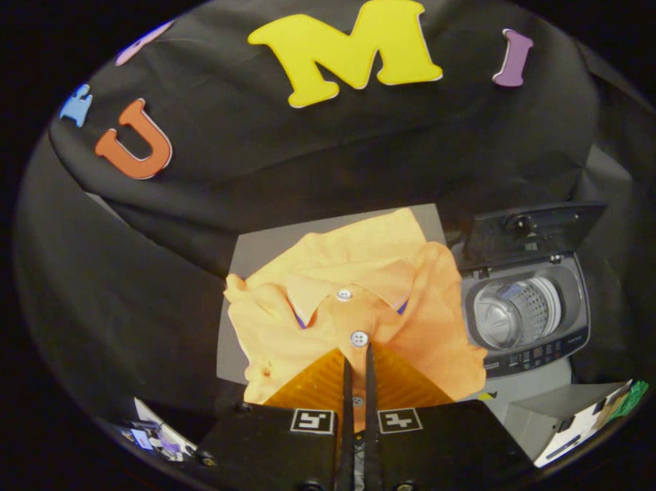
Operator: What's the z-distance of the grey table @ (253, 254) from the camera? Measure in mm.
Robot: 372 millimetres
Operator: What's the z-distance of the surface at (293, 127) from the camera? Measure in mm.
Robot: 516 millimetres
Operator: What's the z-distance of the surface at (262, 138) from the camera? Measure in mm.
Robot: 538 millimetres
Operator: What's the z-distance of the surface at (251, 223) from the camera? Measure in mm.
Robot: 911 millimetres
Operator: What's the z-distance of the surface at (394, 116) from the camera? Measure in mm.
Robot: 502 millimetres
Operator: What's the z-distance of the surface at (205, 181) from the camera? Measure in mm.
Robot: 659 millimetres
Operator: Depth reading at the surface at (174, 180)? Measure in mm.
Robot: 620 millimetres
